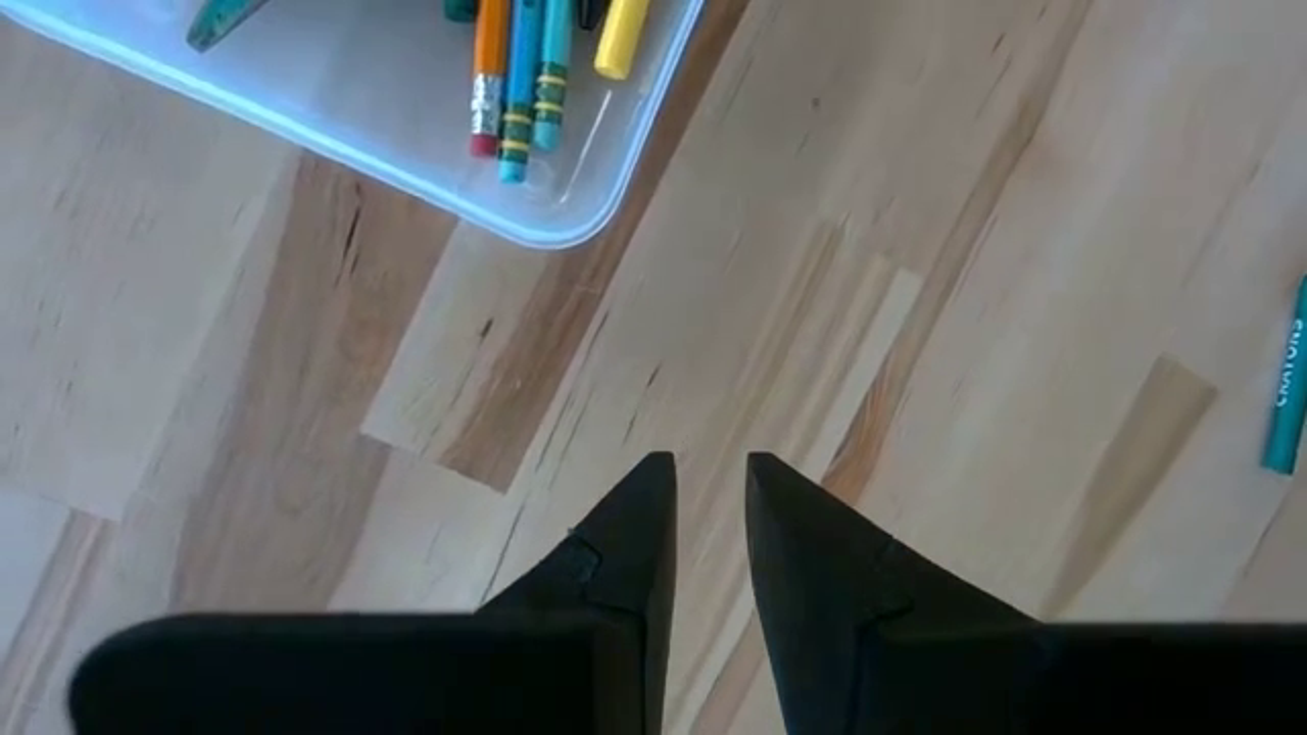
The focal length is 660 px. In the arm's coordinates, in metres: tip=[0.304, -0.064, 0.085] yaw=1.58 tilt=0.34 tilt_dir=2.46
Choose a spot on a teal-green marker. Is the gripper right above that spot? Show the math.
Teal-green marker: at (1273, 466)
Going straight down, the gripper lands at: (629, 411)
Offset right in the image ≈ 0.243 m
Offset up in the image ≈ -0.029 m
Image right, in the arm's axes = (cos(yaw), sin(yaw)) = (cos(1.58), sin(1.58)) = (-0.009, 1.000)
Image up, in the arm's axes = (-sin(yaw), cos(yaw)) = (-1.000, -0.009)
Move = offset right × image right + offset up × image up = 0.243 × (-0.009, 1.000) + (-0.029) × (-1.000, -0.009) = (0.027, 0.243) m
New position = tip + move = (0.304, -0.064) + (0.027, 0.243) = (0.331, 0.179) m
Distance to move = √(0.027² + 0.243²) = 0.244 m
Lined up (within 0.02 m)? 0.244 ≥ 0.02, so no
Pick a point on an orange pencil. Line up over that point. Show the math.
Orange pencil: at (487, 43)
Going straight down, the gripper lands at: (629, 411)
Offset right in the image ≈ -0.037 m
Offset up in the image ≈ 0.096 m
Image right, in the arm's axes = (cos(yaw), sin(yaw)) = (cos(1.58), sin(1.58)) = (-0.009, 1.000)
Image up, in the arm's axes = (-sin(yaw), cos(yaw)) = (-1.000, -0.009)
Move = offset right × image right + offset up × image up = -0.037 × (-0.009, 1.000) + 0.096 × (-1.000, -0.009) = (-0.096, -0.038) m
New position = tip + move = (0.304, -0.064) + (-0.096, -0.038) = (0.208, -0.102) m
Distance to move = √((-0.096)² + (-0.038)²) = 0.103 m
Lined up already (within 0.02 m)? 0.103 ≥ 0.02, so no
